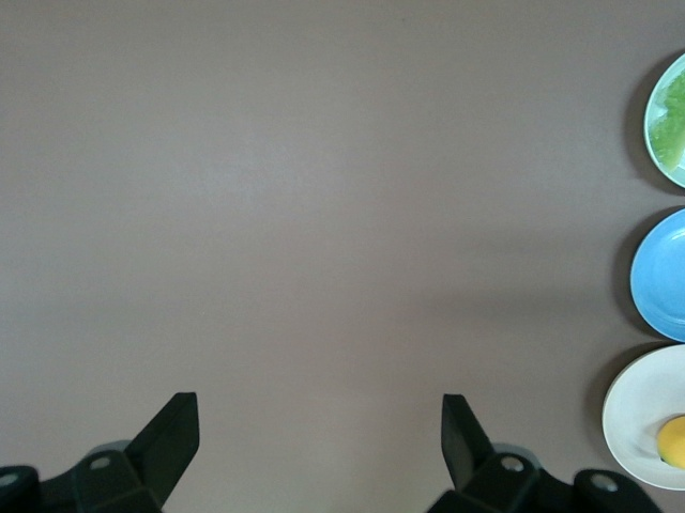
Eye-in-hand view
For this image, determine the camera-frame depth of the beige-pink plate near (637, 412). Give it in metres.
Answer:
0.613 m
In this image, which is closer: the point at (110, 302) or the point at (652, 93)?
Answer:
the point at (652, 93)
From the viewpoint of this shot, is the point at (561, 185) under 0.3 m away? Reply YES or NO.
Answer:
NO
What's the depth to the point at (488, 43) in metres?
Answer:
0.570 m
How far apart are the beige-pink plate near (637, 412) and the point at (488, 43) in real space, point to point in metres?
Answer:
0.580 m
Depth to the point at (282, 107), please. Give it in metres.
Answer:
0.607 m
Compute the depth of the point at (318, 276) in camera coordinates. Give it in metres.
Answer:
0.640 m
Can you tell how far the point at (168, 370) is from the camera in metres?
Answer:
0.688 m
